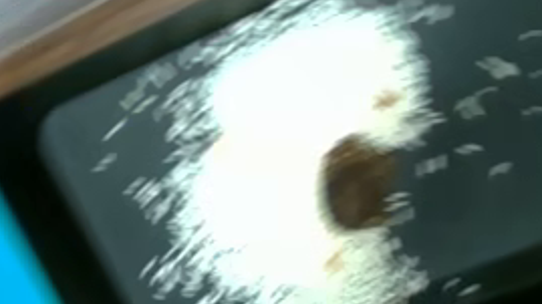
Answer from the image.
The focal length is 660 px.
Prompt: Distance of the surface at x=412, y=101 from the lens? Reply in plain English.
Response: The depth of the surface at x=412, y=101 is 11.6 in.

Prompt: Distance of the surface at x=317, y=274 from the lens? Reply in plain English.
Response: The depth of the surface at x=317, y=274 is 12.4 in.

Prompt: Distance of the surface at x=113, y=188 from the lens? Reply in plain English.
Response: The depth of the surface at x=113, y=188 is 12.9 in.

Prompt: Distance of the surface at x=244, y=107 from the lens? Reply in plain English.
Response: The depth of the surface at x=244, y=107 is 12.1 in.

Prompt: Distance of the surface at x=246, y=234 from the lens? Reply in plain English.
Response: The depth of the surface at x=246, y=234 is 12.5 in.

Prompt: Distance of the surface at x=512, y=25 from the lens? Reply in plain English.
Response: The depth of the surface at x=512, y=25 is 11.1 in.

